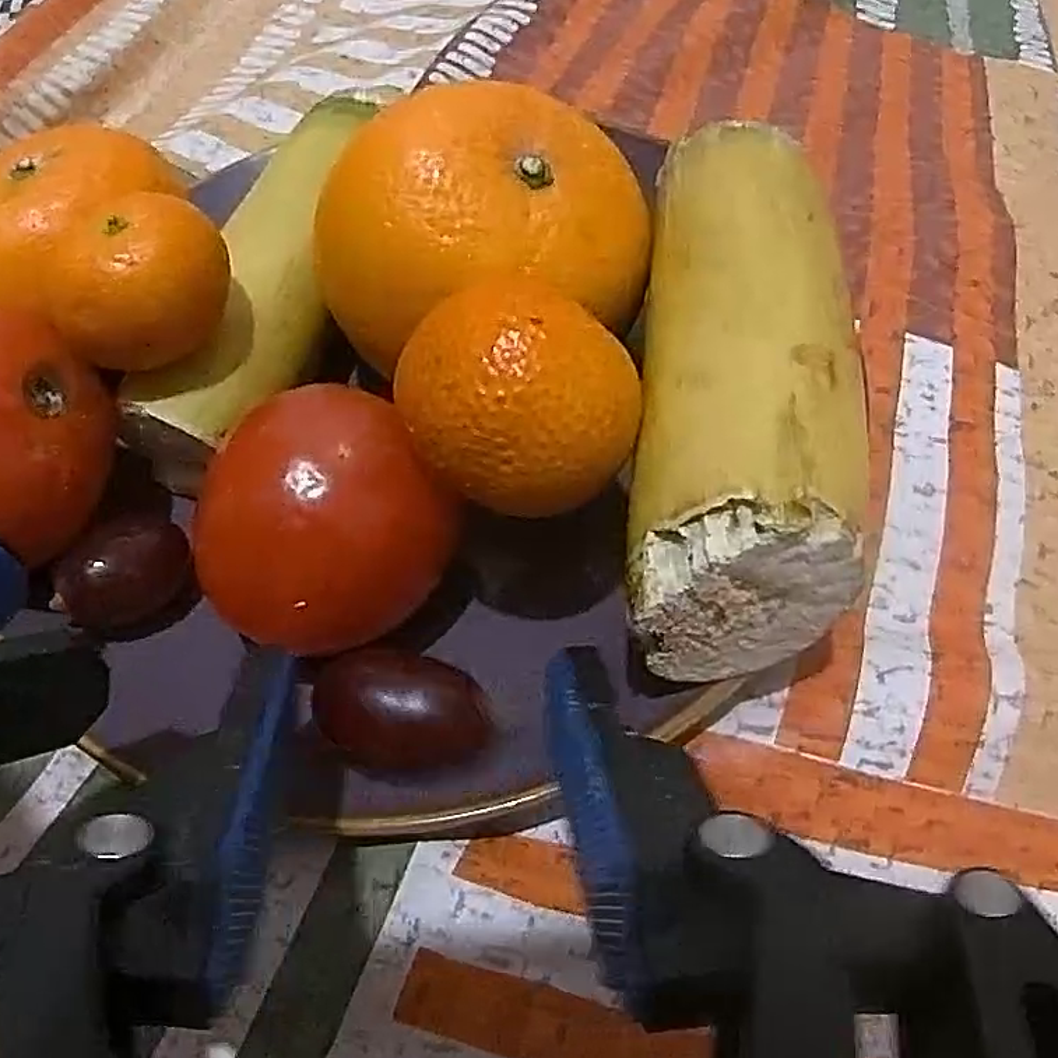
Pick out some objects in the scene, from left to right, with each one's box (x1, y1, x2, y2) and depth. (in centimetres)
1. orange fruit: [42, 190, 232, 372], 14.1 cm
2. dark purple plate: [87, 158, 739, 839], 15.2 cm
3. red tomato: [193, 384, 461, 655], 12.8 cm
4. orange fruit: [314, 82, 651, 373], 14.6 cm
5. orange fruit: [393, 277, 642, 517], 11.9 cm

